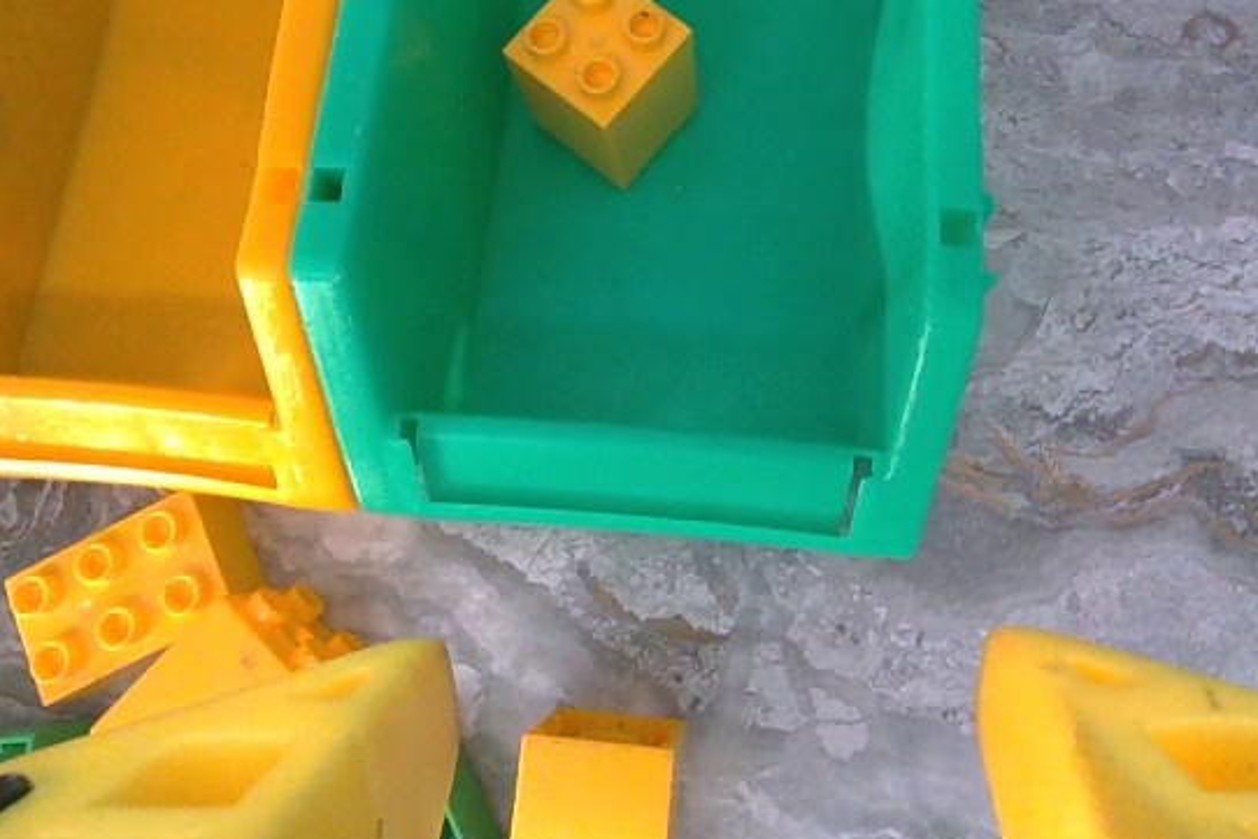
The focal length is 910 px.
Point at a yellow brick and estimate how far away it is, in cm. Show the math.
Pixel: (594, 800)
Edge pixels: (515, 797), (673, 812)
Size in the image = √((673 - 515)² + (812 - 797)²) = 159 px
Physical size ≈ 3.2 cm
Distance from the camera = focal length × physical size / size in the image = 910 × 3.2 / 159 = 18.3 cm
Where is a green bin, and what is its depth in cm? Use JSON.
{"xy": [635, 475], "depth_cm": 19.0}
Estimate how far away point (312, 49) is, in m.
0.170
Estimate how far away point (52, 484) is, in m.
0.236
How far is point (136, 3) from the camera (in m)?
0.260
